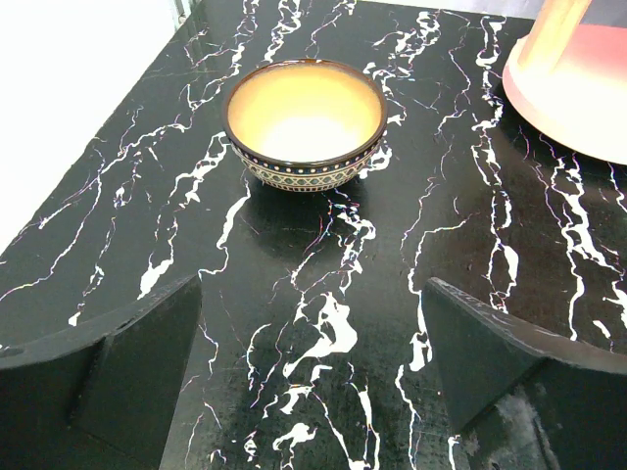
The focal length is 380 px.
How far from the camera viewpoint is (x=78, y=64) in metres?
0.338

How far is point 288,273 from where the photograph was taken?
254 mm

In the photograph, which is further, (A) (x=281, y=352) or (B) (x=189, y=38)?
(B) (x=189, y=38)

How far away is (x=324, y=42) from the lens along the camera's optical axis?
0.408 meters

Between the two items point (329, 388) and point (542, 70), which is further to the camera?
point (542, 70)

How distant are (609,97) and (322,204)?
252mm

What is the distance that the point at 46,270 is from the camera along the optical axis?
0.839 feet

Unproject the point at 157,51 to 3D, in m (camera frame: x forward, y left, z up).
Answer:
(0.405, 0.169, 0.200)

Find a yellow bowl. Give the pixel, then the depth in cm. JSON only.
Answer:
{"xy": [306, 122], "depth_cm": 28.8}

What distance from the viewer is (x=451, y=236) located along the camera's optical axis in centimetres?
27.0

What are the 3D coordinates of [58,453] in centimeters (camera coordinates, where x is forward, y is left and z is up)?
(7.0, 4.8, -4.0)

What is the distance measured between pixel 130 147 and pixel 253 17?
0.758ft

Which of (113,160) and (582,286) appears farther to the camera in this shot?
(113,160)

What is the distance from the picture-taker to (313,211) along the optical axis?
0.928ft

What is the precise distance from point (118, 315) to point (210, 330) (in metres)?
0.136

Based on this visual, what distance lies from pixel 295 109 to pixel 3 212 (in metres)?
0.228

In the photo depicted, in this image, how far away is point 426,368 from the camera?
0.720 ft

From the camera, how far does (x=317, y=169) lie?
23.1 cm
